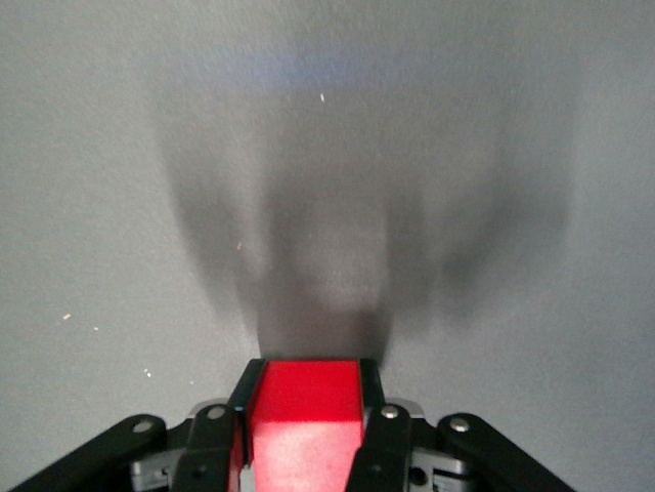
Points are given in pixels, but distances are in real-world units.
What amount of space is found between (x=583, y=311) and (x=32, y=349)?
0.226m

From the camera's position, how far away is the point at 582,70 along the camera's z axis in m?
0.127

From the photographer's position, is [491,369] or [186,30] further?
[491,369]

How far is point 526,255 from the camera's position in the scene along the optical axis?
0.147 metres

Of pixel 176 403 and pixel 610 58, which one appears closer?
pixel 610 58

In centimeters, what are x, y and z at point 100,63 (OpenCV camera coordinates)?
(-7.6, -6.1, 13.1)

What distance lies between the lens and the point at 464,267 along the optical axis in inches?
5.87

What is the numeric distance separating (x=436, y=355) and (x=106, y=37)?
16.5cm

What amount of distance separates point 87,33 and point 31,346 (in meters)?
0.127

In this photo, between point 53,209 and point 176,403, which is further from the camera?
point 176,403

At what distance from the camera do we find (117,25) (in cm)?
12.7

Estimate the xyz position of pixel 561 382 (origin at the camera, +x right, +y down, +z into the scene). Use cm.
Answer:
(9.6, 5.6, 16.3)

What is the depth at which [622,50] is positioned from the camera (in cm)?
12.5

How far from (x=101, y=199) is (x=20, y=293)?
0.056 meters

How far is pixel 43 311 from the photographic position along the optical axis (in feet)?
0.526

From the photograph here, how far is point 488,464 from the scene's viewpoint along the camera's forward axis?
9.2 centimetres

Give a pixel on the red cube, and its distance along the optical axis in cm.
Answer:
(305, 410), 12.1 cm

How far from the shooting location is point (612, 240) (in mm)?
144
